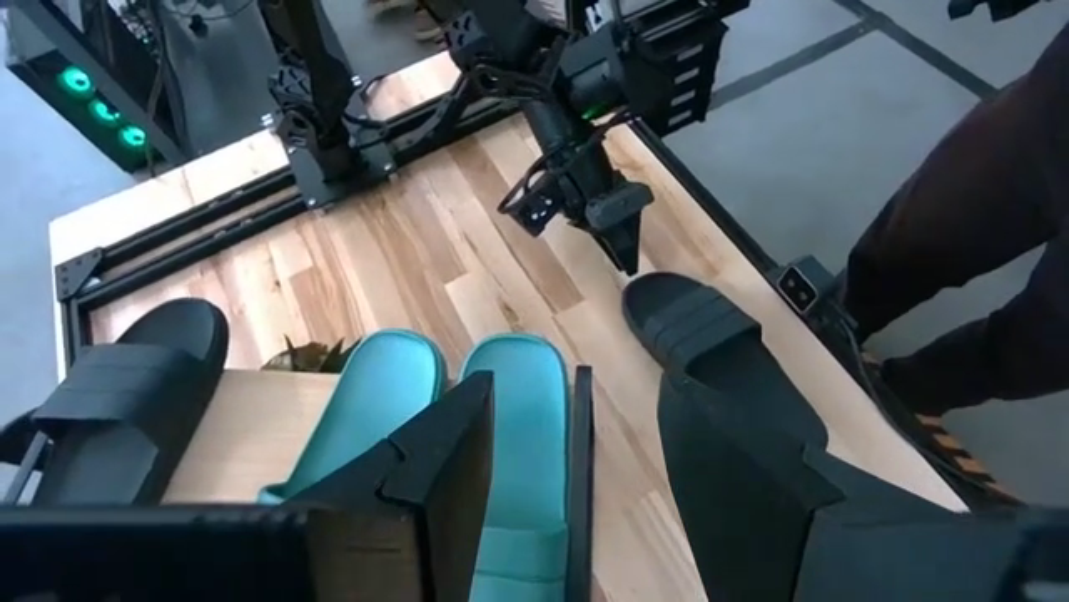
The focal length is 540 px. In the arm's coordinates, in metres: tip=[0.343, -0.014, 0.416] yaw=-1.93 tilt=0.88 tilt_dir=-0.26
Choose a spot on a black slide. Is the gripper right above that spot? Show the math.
Black slide: at (121, 412)
Spot straight below the gripper: (614, 567)
Gap right in the image ≈ -0.330 m
Gap up in the image ≈ 0.085 m
Image right, in the arm's axes = (cos(yaw), sin(yaw)) = (cos(-1.93), sin(-1.93)) = (-0.352, -0.936)
Image up, in the arm's axes = (-sin(yaw), cos(yaw)) = (0.936, -0.352)
Move = gap right × image right + gap up × image up = -0.330 × (-0.352, -0.936) + 0.085 × (0.936, -0.352) = (0.196, 0.279) m
Target = tip + move = (0.343, -0.014) + (0.196, 0.279) = (0.539, 0.265) m
Length of the move = √(0.196² + 0.279²) = 0.341 m
Lined up (within 0.02 m)? 0.341 ≥ 0.02, so no
